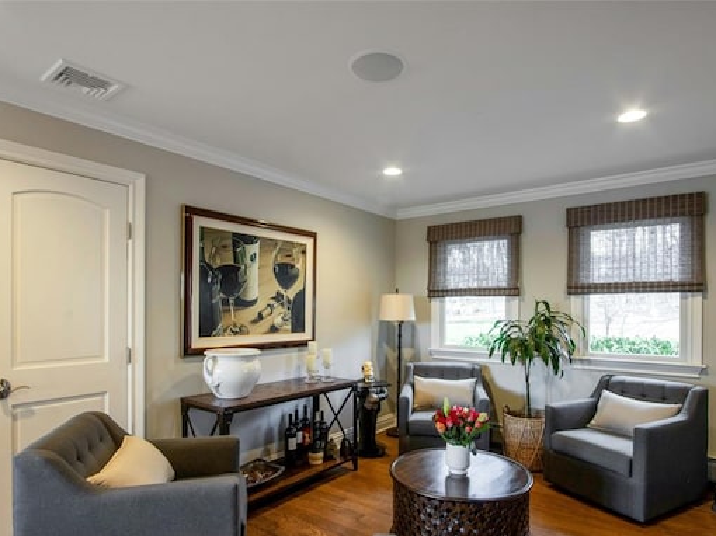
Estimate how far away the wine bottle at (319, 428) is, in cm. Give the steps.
Opposite edges: (320, 410), (320, 451)
Actual span ≈ 33.6 cm
Span in pixels = 451 - 410 = 41 px
Focal length ≈ 450 px
Depth = focal length * actual span / span in pixels = 450 * 33.6 / 41 = 368.8 cm
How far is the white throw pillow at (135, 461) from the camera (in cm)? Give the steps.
Opposite edges: (86, 479), (174, 472)
Actual span ≈ 39.0 cm
Span in pixels = sqrt((174 - 86)^2 + (479 - 472)^2) = 88 px
Depth = focal length * actual span / span in pixels = 450 * 39.0 / 88 = 199.4 cm
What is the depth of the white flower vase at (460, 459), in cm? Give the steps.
Opposite edges: (458, 444), (458, 475)
Actual span ≈ 16.9 cm
Span in pixels = 475 - 444 = 31 px
Depth = focal length * actual span / span in pixels = 450 * 16.9 / 31 = 245.3 cm
